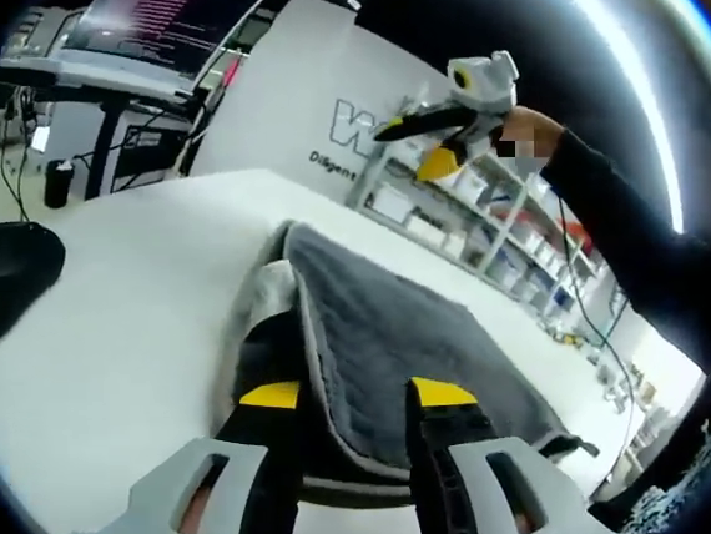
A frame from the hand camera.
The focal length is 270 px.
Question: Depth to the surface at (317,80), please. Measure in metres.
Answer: 2.21 metres

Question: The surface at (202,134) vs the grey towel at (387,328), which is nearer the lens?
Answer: The grey towel at (387,328)

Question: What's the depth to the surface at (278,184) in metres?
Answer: 0.81 metres

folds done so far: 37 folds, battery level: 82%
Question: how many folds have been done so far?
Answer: 37 folds have been done so far.

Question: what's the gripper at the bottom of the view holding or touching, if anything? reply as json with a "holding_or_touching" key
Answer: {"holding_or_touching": "grey cloth"}

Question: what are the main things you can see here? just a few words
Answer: folded cloth, white table, two grippers, shelves, a monitor

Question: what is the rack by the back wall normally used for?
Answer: it's normally used for storing boxes, bins and other supplies.

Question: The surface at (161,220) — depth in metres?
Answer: 0.21 metres

